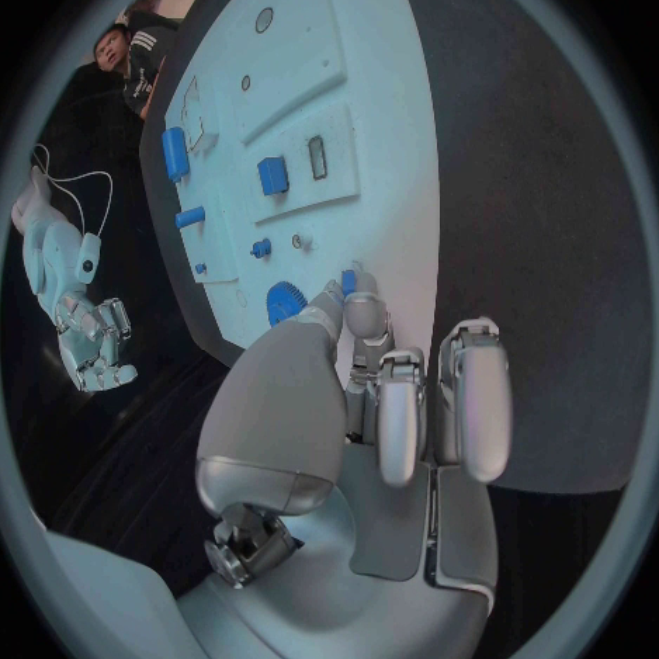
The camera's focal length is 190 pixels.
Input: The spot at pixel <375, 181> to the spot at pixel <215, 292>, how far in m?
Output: 0.309 m
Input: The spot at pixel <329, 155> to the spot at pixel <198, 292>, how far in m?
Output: 0.388 m
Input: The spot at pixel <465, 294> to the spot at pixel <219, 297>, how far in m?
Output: 0.349 m
